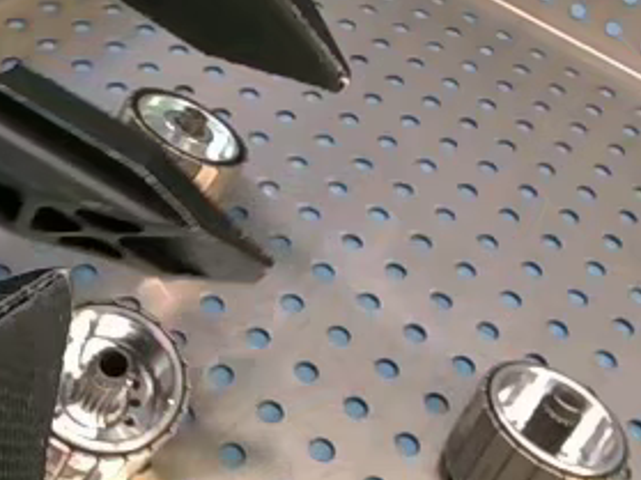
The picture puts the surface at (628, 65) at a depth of 35.4 centimeters.
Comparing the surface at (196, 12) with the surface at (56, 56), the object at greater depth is the surface at (56, 56).
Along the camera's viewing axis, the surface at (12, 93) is 12.7 centimeters out.
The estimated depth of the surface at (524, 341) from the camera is 25.2 centimeters.
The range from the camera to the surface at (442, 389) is 23.5 centimeters.
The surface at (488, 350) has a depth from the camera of 24.7 centimeters.
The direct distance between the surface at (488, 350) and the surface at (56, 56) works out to 16.1 centimeters.
